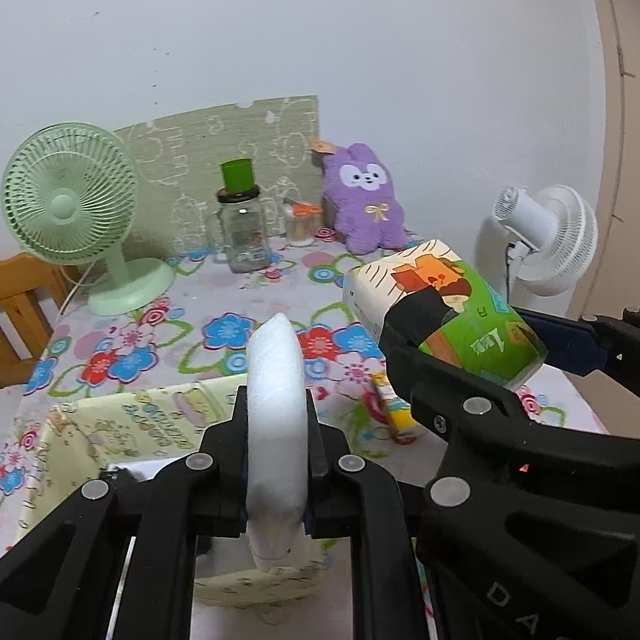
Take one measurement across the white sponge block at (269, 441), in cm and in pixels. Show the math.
True span ≈ 1.6 cm
Edge pixels: (248, 441), (307, 441)
Span in pixels = 307 − 248 = 59 px
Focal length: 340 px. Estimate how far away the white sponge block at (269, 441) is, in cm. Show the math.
Depth = focal length × true span ÷ span in pixels = 340 × 1.6 ÷ 59 = 9.2 cm
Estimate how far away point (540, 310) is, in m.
1.04
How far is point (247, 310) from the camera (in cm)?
49.0
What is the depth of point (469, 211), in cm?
74.6
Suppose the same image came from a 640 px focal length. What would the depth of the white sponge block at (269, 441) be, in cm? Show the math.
Depth = focal length × true span ÷ span in pixels = 640 × 1.6 ÷ 59 = 17.4 cm
